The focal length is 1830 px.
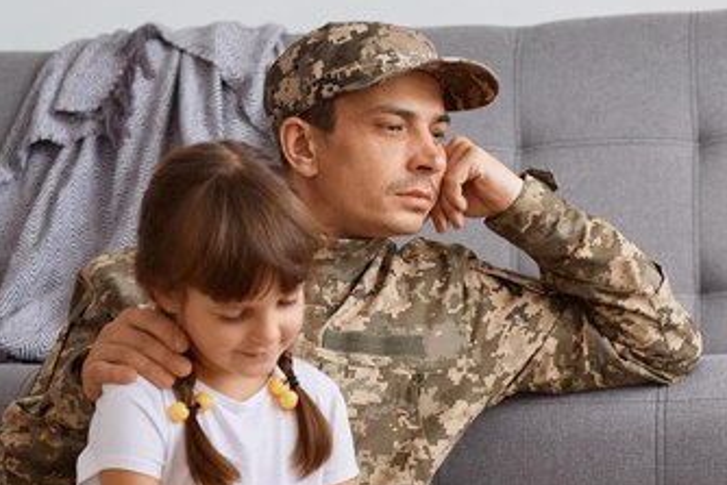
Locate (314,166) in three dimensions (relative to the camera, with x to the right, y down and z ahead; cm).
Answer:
(-6, -9, 212)

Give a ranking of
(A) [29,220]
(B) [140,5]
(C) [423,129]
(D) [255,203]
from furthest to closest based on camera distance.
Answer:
1. (B) [140,5]
2. (A) [29,220]
3. (C) [423,129]
4. (D) [255,203]

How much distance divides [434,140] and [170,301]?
1.65 ft

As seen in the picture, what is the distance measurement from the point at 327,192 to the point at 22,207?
103cm

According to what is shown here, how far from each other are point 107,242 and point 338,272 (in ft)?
2.77

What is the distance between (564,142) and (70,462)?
47.8 inches

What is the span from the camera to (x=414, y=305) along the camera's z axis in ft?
7.18

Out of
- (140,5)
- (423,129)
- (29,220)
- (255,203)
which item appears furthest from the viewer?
(140,5)

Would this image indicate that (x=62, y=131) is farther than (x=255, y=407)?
Yes

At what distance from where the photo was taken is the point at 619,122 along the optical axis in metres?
2.93

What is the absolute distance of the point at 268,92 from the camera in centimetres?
221

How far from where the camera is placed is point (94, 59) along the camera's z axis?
10.1 feet

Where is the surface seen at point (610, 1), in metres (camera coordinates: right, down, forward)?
(0.45, -0.44, 3.37)

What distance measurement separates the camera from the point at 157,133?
297cm

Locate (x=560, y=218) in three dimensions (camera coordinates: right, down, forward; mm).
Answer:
(231, -28, 2163)

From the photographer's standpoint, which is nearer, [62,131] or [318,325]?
[318,325]

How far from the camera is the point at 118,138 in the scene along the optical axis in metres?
2.99

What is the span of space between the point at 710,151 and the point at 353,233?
0.95m

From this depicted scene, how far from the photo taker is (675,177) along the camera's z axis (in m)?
2.88

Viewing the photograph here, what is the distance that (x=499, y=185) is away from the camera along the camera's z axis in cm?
213

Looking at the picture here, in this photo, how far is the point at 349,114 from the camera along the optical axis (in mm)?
2094

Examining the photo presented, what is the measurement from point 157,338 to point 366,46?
1.68 ft

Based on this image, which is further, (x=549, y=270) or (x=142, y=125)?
(x=142, y=125)
